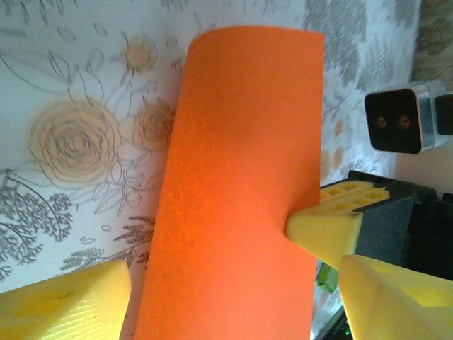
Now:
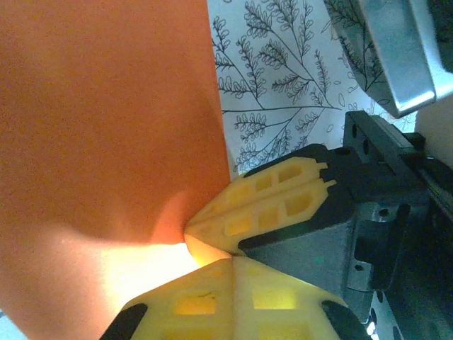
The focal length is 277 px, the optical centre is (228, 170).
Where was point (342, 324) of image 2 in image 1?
on the gripper
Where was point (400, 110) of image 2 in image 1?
moved
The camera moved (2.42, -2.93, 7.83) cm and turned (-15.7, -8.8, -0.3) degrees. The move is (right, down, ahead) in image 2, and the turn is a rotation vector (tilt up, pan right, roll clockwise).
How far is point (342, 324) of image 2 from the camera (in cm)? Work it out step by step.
Same point in image 1: it moves with the camera, so can't triangulate
Depth ~ 5.5 cm
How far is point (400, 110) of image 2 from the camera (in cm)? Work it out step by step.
Same point in image 1: it moved, so can't triangulate
Depth ~ 7.5 cm
